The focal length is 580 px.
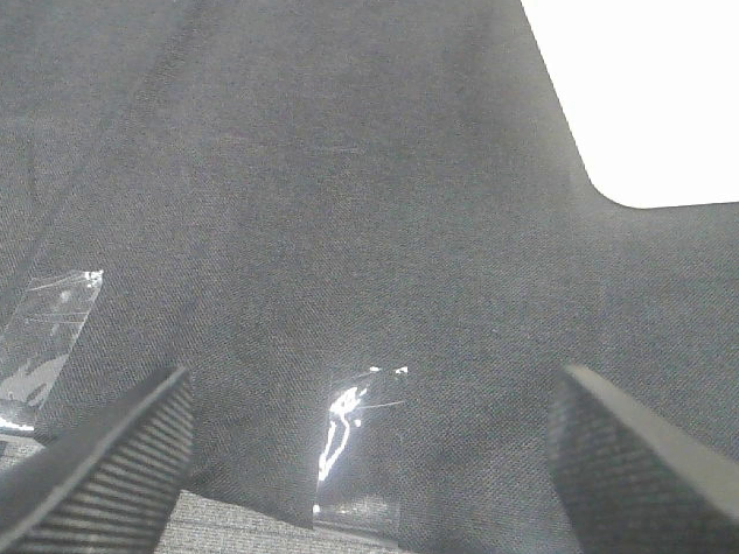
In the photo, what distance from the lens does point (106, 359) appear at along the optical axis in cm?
35.4

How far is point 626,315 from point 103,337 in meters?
0.326

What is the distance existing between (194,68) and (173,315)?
0.774 feet

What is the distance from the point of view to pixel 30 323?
14.45 inches

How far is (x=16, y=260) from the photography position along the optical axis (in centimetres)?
39.1

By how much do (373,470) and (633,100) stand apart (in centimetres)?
35.1

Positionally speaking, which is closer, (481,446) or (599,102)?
(481,446)

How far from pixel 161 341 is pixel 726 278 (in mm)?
363

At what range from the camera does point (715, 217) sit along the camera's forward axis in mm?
410

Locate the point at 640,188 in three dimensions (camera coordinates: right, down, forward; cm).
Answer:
(19.3, -6.4, 41.8)

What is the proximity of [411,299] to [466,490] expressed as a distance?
119mm

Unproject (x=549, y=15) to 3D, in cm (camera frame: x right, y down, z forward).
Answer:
(16.1, -23.4, 51.8)

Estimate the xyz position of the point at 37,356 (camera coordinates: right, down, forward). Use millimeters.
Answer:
(-199, 47, 356)

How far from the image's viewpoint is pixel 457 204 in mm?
418

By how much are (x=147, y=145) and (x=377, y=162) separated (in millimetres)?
176

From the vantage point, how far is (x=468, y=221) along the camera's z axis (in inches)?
16.16

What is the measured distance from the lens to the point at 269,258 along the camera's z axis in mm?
393

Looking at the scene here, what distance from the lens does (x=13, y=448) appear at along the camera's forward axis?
331mm

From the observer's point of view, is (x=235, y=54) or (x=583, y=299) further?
(x=235, y=54)

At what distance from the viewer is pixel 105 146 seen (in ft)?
1.457

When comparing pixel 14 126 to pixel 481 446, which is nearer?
pixel 481 446
